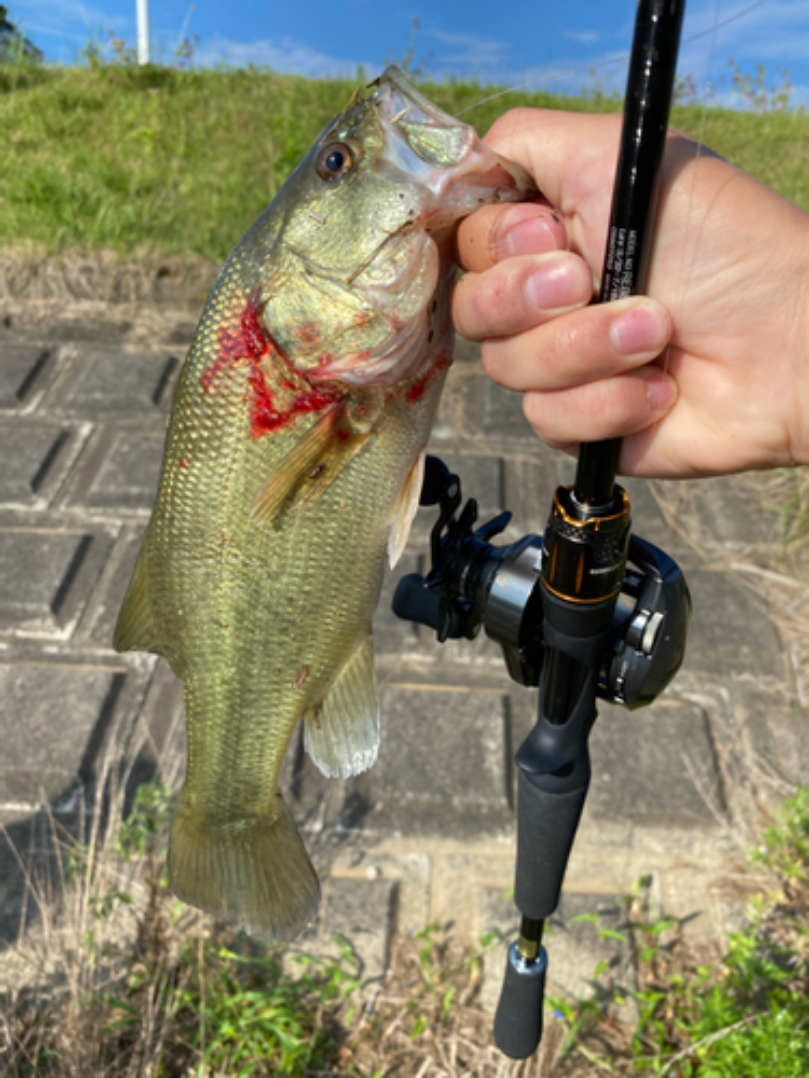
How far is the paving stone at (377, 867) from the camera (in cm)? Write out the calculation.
Opposite edges: (329, 874), (431, 874)
Physical size: about 29.5 cm
Size in pixels = 431 - 329 = 102 px
Focal length: about 800 px
Depth = focal length * physical size / size in pixels = 800 * 29.5 / 102 = 231.4 cm
